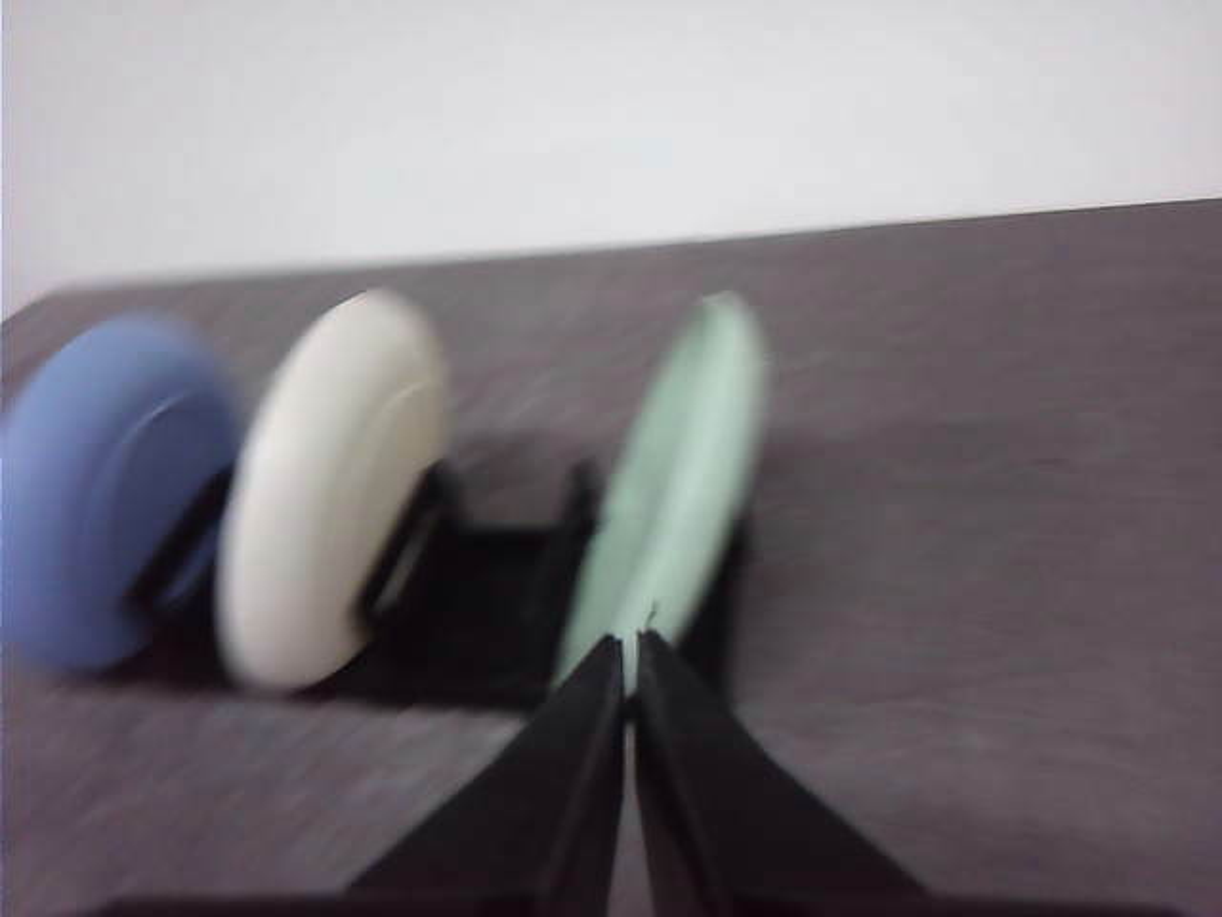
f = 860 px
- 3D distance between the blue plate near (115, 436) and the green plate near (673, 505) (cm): 28.4
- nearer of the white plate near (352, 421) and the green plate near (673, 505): green plate
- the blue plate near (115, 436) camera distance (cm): 41.0
